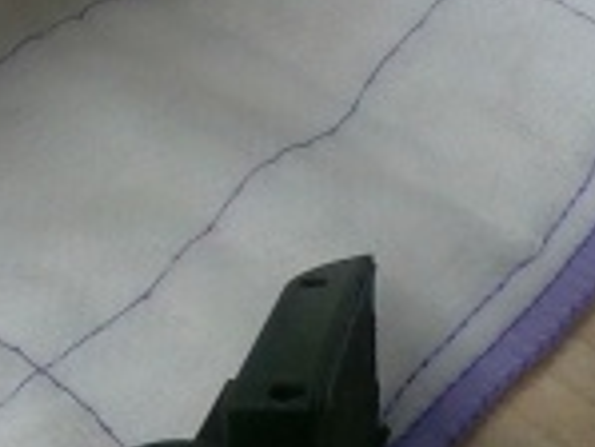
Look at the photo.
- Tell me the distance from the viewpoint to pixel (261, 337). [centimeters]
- 8.0 cm
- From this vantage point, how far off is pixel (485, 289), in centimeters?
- 11.7 cm
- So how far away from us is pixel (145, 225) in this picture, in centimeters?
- 13.2 cm
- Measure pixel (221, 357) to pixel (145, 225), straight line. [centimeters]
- 2.5 cm
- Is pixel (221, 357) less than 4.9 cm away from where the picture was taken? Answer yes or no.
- No
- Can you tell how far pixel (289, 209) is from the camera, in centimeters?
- 12.9 cm
